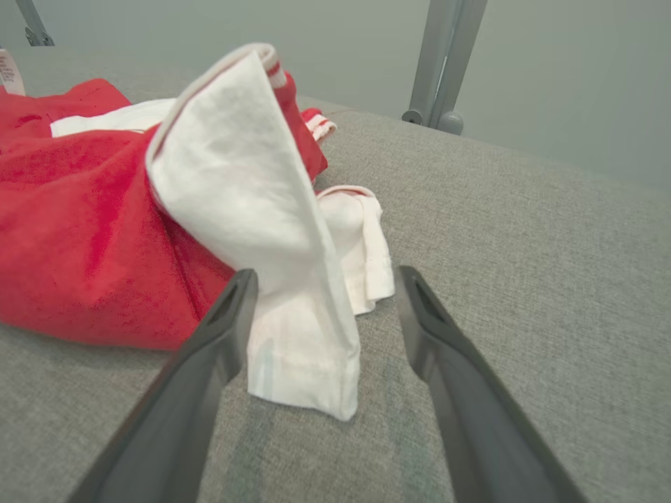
1. Work out which of pixel <249, 430> and pixel <481, 274> is closer to the camera.
pixel <249, 430>
2. Work out which of pixel <37, 354> and pixel <112, 257> is closer to the camera.
pixel <112, 257>
3. Work out which of pixel <523, 67> and pixel <507, 300> is closer to the camera.
pixel <507, 300>
4. If I'm looking through this camera, how far away is pixel <148, 248>?
11.5 cm
